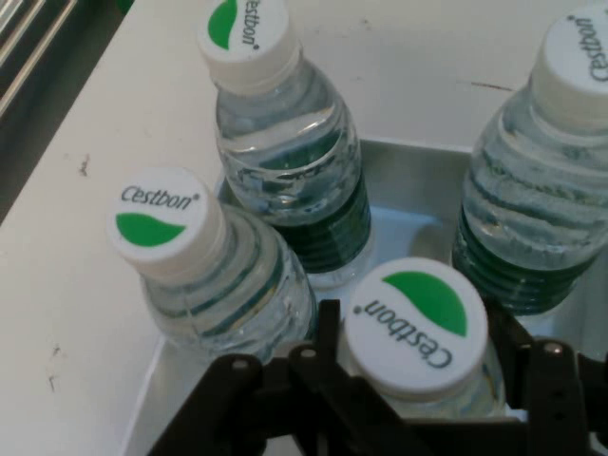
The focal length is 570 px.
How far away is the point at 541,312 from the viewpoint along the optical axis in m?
0.276

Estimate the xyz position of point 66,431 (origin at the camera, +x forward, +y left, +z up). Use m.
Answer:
(0.345, 0.141, -0.122)

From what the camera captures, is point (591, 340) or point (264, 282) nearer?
point (264, 282)

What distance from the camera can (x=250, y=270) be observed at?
0.627 ft

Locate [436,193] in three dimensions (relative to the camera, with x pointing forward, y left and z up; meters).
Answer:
(0.319, -0.073, 0.019)

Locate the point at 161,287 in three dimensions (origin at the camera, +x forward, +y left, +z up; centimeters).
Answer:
(18.0, 4.5, -1.9)

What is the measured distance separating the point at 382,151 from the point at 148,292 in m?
0.147

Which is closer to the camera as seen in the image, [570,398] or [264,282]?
[570,398]

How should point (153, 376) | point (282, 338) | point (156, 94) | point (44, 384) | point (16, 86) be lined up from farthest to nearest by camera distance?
point (16, 86) > point (156, 94) > point (44, 384) > point (153, 376) > point (282, 338)

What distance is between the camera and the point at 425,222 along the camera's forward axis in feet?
1.147

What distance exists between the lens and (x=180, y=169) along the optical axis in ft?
0.546

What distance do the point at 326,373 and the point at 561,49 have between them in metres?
0.109

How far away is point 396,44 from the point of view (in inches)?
16.30

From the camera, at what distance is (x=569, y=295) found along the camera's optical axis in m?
0.310

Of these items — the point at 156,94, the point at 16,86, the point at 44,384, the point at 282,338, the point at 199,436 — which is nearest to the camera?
the point at 199,436

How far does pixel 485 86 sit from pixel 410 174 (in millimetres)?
121

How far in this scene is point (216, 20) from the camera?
0.611ft

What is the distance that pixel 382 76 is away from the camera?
0.405 m

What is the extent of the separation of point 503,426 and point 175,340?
0.431ft

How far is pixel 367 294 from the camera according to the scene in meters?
0.157

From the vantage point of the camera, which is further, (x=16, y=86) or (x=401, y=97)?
(x=16, y=86)

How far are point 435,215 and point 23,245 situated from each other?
0.929 ft

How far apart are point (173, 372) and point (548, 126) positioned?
20.1cm
